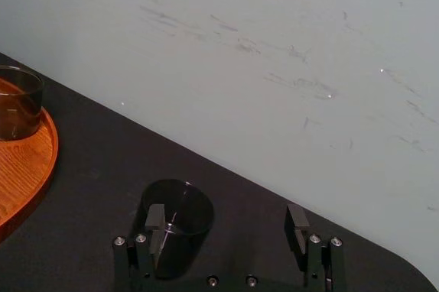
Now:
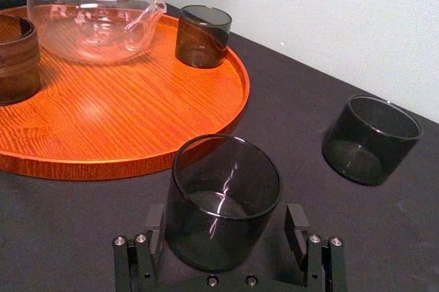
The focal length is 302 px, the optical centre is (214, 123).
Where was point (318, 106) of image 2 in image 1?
[140, 179]
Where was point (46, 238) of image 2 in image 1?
out of view
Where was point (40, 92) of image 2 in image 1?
out of view
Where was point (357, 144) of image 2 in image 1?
hidden
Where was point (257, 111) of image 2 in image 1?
[61, 194]
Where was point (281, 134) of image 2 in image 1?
[82, 223]
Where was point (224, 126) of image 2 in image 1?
out of view
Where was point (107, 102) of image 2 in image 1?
out of view
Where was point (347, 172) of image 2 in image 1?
hidden
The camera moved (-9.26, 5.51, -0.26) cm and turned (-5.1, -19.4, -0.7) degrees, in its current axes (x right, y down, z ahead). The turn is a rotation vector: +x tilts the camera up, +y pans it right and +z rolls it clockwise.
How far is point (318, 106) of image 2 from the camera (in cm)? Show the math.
Match in image 1: (140, 179)
Lens distortion: small
With the camera's turn undone = (140, 179) rotated by (5.1, 19.4, 0.7) degrees = (244, 150)
Disparity in x = 244 - 318 = -74 px
Pixels from centre = 244 - 214 = 30 px
Depth = (focal length * move right - pixels from centre * move ahead) / disparity = (302 * (-9.26) - 30 * (-0.26)) / (-74) = (-2796.52 - (-7.8)) / (-74) = -2788.72 / (-74) = 37.7 cm
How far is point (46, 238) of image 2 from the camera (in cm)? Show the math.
Match in image 1: out of view, so can't triangulate
Depth ~ 18.3 cm
